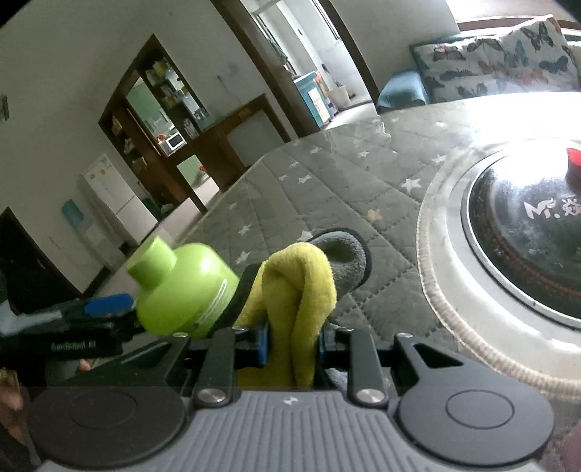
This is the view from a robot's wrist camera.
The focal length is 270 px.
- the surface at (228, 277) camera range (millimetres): 166
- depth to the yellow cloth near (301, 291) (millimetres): 105
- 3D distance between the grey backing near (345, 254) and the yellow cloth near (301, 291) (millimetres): 35
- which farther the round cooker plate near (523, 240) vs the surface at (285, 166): surface at (285, 166)
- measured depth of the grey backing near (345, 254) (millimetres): 129
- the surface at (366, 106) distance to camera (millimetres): 2941
